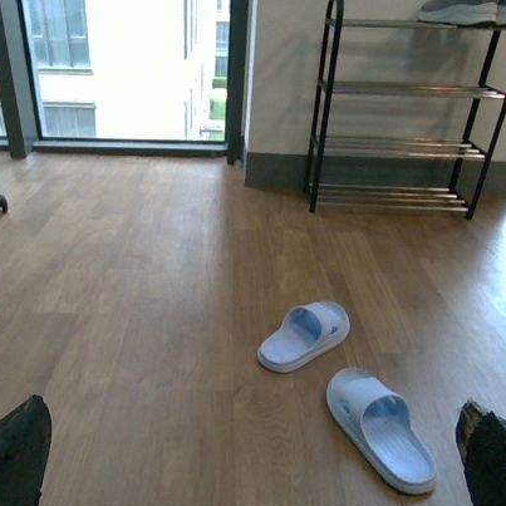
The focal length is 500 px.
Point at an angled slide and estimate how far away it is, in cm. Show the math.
Pixel: (371, 413)
Opposite edges: (339, 371), (432, 488)
Span in the image = sqrt((432 - 339)^2 + (488 - 371)^2) = 149 px
Actual span: about 21.4 cm
Distance from the camera = focal length * actual span / span in the image = 500 * 21.4 / 149 = 71.8 cm
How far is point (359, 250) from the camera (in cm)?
127.4
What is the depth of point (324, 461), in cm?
71.8
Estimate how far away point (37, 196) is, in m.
1.635
